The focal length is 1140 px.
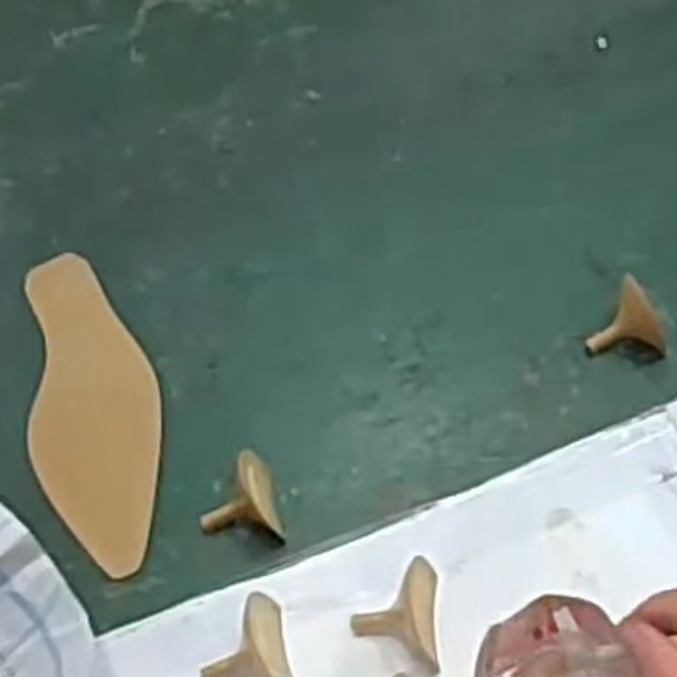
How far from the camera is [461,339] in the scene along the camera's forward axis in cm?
73.8

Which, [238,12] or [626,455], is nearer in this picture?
[626,455]

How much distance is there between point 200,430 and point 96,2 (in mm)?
434

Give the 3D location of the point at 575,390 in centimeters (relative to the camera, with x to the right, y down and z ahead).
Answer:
(14.9, 3.3, 71.3)

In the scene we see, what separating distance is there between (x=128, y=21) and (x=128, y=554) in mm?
471

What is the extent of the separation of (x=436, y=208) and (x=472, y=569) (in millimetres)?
289

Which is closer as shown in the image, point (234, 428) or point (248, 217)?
point (234, 428)

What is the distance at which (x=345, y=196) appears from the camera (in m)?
0.816

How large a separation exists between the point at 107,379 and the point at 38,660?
0.724 ft

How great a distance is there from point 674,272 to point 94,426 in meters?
0.388

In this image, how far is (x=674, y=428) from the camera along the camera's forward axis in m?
0.636

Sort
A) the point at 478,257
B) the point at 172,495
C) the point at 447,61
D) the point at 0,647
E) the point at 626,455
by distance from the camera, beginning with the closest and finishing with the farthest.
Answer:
the point at 0,647 < the point at 626,455 < the point at 172,495 < the point at 478,257 < the point at 447,61

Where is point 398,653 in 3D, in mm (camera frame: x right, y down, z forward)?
(30, 155, 580)

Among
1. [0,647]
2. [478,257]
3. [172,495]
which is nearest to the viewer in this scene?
[0,647]

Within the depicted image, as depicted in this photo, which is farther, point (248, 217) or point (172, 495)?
point (248, 217)

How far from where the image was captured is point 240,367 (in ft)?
2.452

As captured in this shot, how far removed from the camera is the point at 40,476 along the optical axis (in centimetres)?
71.0

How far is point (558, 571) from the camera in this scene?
0.598 m

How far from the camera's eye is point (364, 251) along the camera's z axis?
789mm

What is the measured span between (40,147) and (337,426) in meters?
0.340

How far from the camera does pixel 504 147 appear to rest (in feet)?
2.690

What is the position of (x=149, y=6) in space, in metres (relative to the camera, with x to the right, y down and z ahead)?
(-0.159, -0.280, 0.953)

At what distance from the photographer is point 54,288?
792 millimetres
